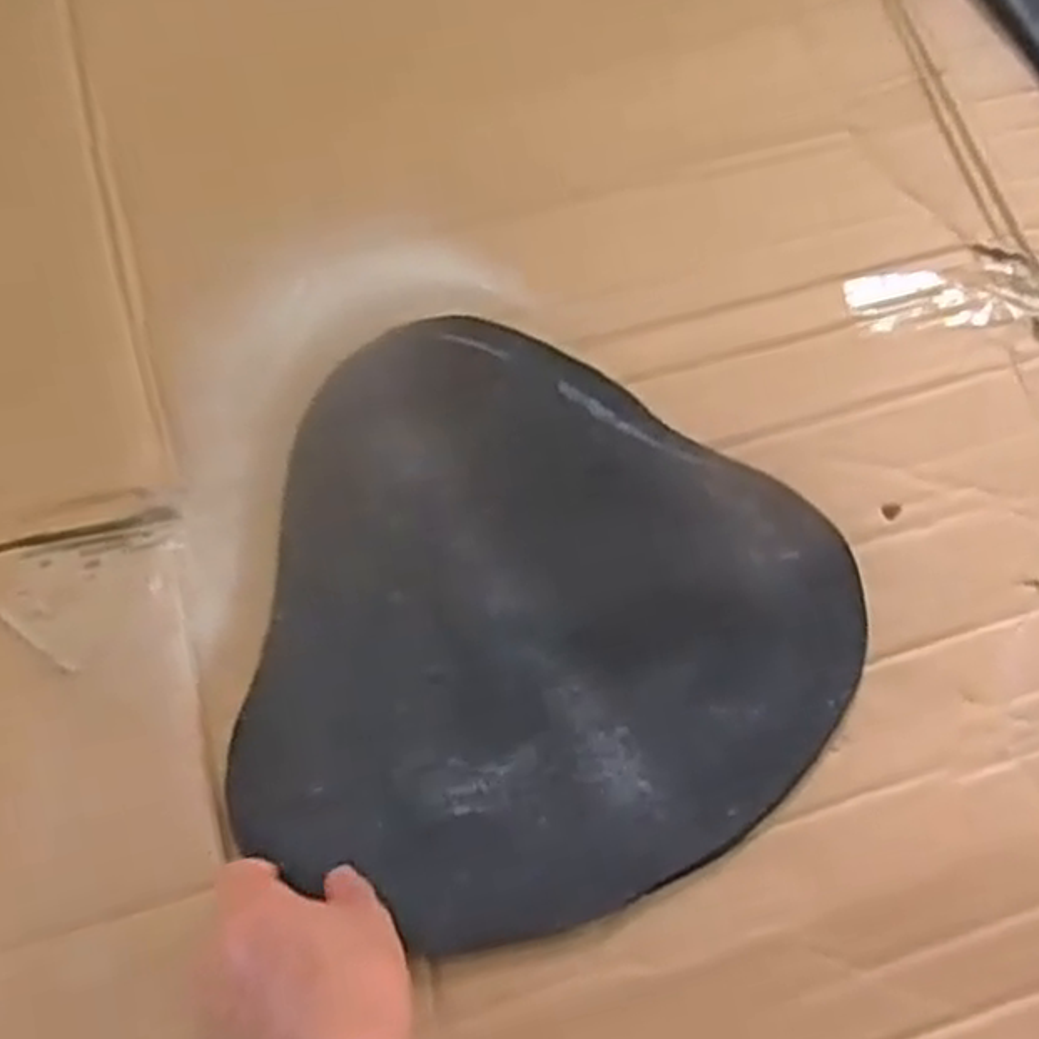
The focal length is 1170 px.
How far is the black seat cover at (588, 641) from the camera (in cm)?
64.5
